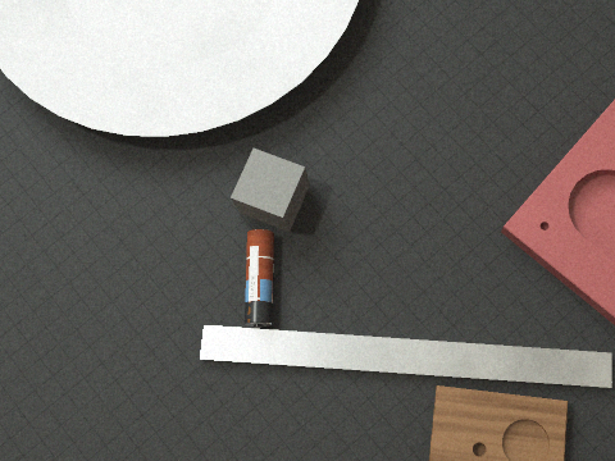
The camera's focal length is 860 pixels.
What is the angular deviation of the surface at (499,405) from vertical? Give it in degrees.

90

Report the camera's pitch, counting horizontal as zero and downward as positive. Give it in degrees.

74

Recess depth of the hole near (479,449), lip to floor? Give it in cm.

0.6

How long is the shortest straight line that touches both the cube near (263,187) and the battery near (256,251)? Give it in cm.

0.5

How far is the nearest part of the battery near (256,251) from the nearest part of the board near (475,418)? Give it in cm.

9.1

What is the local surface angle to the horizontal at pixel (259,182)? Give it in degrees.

0

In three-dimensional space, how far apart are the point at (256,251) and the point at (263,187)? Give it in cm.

3.4

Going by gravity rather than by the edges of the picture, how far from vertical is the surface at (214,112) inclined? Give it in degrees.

71

